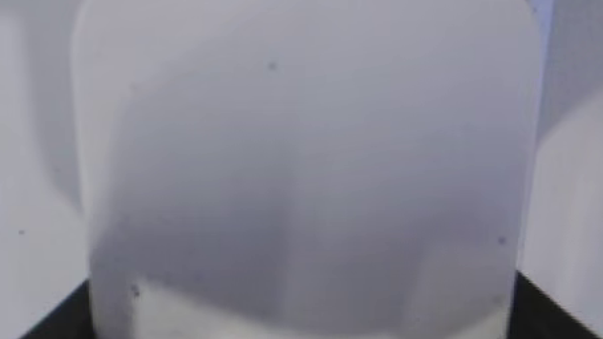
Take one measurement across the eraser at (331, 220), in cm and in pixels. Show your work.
Physical span ≈ 6.3 cm
Edge pixels: (86, 220), (521, 220)
Apparent span = 521 - 86 = 435 px
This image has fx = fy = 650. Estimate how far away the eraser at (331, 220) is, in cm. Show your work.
Distance from the camera = focal length · physical span / apparent span = 650 · 6.3 / 435 = 9.4 cm
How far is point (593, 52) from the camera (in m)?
0.129
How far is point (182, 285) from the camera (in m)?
0.096
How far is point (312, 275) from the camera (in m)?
0.096
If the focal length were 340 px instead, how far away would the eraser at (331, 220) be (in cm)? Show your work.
Distance from the camera = focal length · physical span / apparent span = 340 · 6.3 / 435 = 4.9 cm
